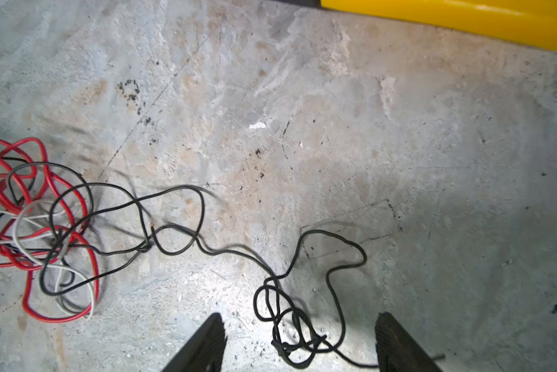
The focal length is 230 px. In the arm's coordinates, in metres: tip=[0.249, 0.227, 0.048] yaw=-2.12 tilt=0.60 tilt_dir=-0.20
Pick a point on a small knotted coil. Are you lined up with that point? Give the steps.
Small knotted coil: pixel (287, 329)
Where the gripper would land if lowered straight down: (312, 291)
Gap right in the picture ≈ -0.016 m
Gap up in the picture ≈ -0.022 m
Picture right, in the arm's axes = (cos(yaw), sin(yaw)) = (cos(-2.12), sin(-2.12)) = (-0.522, -0.853)
Picture up, in the arm's axes = (-sin(yaw), cos(yaw)) = (0.853, -0.522)
Move = gap right · picture right + gap up · picture up = -0.016 · (-0.522, -0.853) + (-0.022) · (0.853, -0.522) = (-0.010, 0.025) m
New position = tip + move = (0.249, 0.227) + (-0.010, 0.025) = (0.239, 0.252) m
Distance to move = √((-0.010)² + 0.025²) = 0.027 m
Lined up (within 0.02 m)? 0.027 ≥ 0.02, so no
